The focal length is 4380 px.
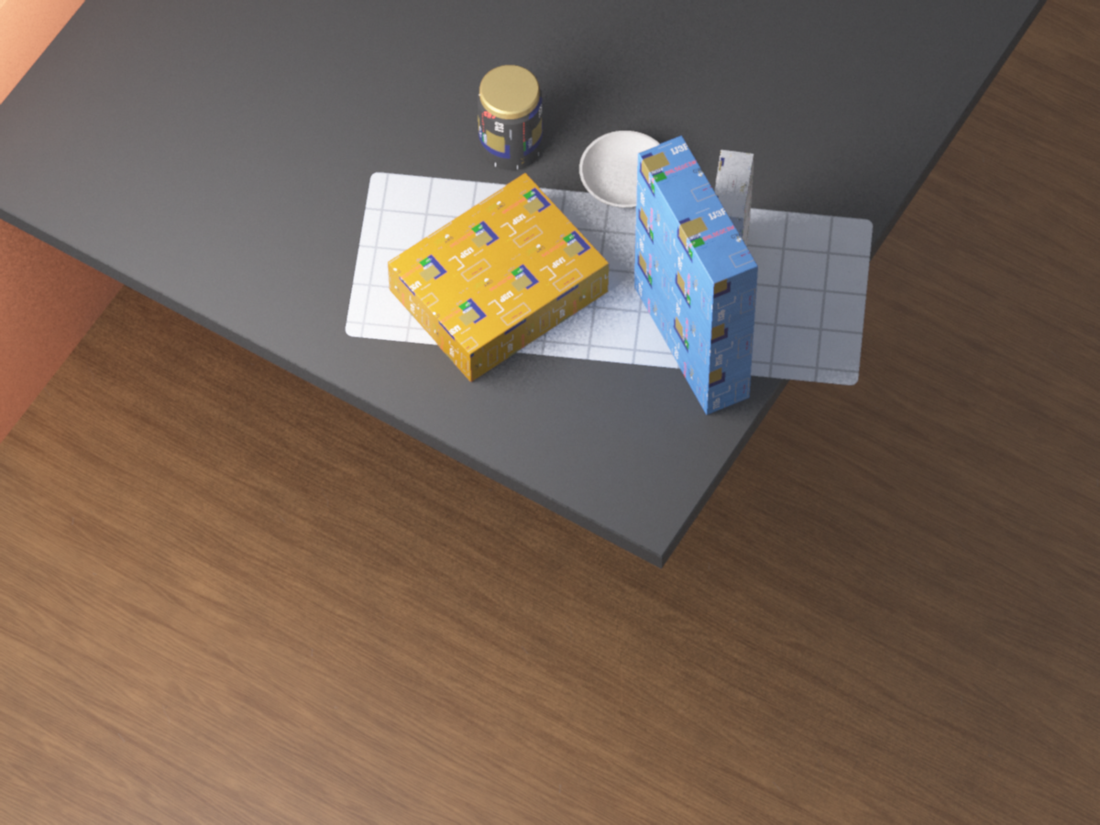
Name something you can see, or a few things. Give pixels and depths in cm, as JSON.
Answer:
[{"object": "bowl", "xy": [614, 167], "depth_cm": 535.6}, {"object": "jar", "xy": [510, 117], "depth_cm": 526.2}]

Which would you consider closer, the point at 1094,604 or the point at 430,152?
the point at 430,152

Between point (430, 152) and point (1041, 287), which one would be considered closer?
point (430, 152)

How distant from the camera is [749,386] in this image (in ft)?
16.959

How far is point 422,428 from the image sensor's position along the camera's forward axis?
5173mm

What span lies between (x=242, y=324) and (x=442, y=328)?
250 mm

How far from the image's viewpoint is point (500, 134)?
5.290m

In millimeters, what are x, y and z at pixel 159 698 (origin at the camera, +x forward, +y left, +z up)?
(5718, 509, -374)

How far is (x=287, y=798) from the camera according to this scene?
5644 millimetres

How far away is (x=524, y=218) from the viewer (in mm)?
5245

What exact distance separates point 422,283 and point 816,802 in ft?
3.053

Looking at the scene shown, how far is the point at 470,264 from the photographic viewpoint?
5212 millimetres

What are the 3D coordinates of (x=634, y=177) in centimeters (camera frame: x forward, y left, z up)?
(534.8, -10.4, 28.7)

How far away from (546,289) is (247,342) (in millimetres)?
367

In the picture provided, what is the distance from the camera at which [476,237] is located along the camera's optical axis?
523.1cm

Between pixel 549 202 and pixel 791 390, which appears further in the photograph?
pixel 791 390

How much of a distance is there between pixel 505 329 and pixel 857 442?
89.0 centimetres

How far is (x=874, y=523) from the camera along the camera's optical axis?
584.7 cm
